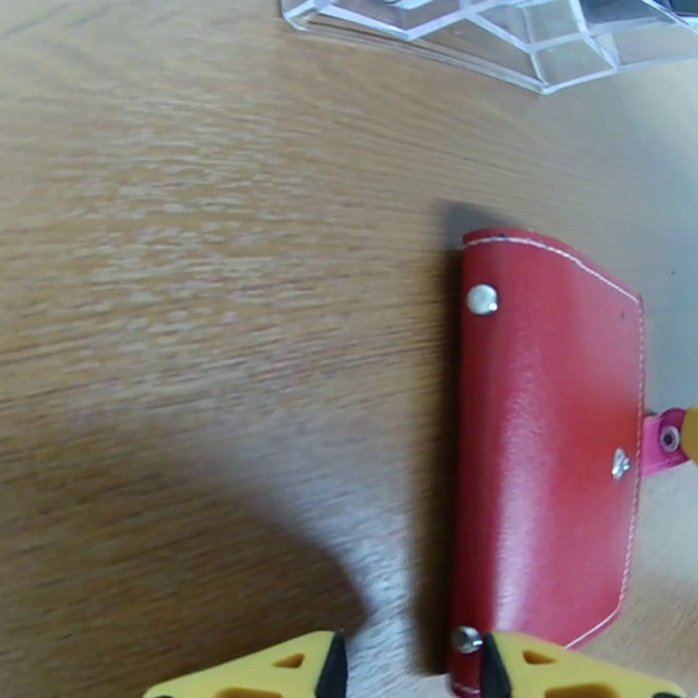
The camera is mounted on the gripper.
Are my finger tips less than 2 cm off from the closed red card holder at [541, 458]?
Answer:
no
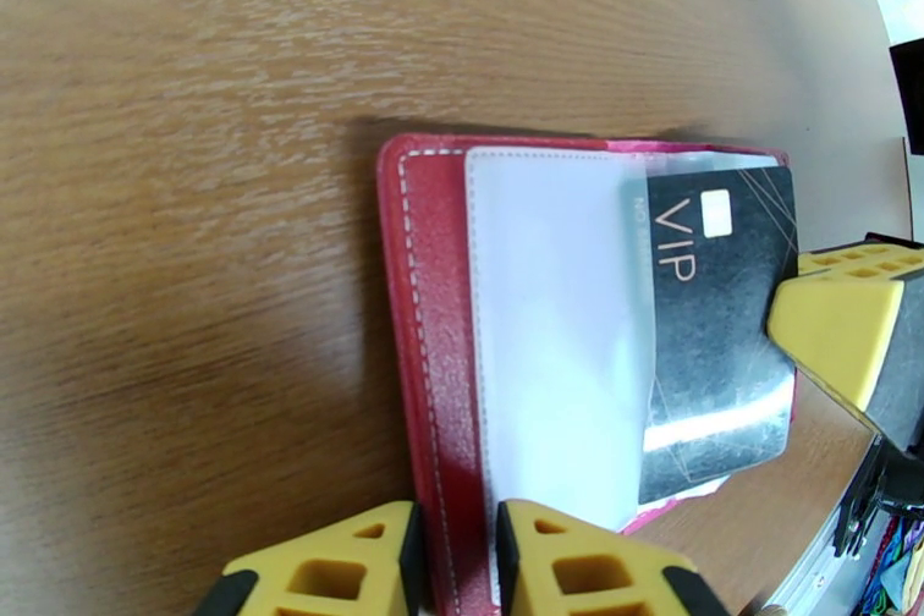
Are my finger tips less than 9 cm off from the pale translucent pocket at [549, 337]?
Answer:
yes
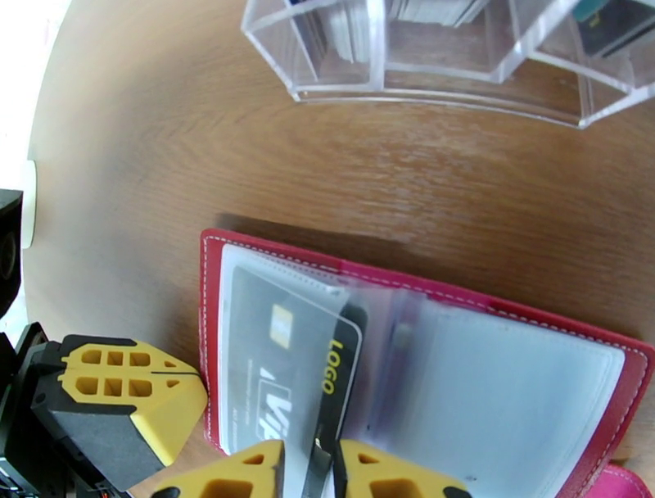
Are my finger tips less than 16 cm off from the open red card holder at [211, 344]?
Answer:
yes
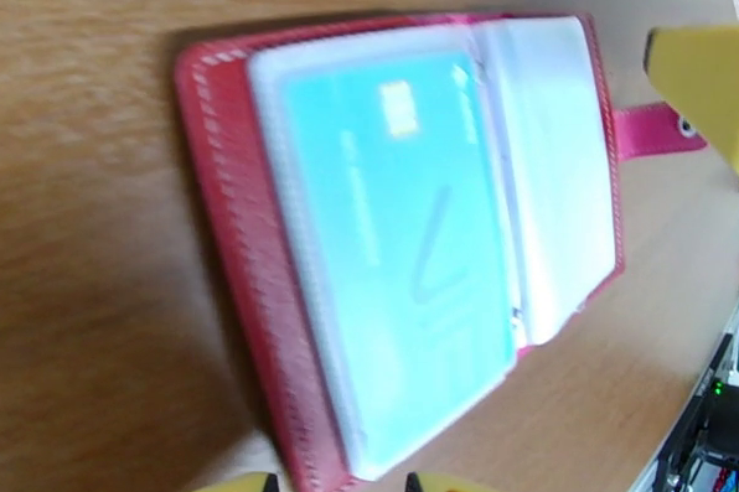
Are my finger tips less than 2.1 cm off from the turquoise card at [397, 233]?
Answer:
no
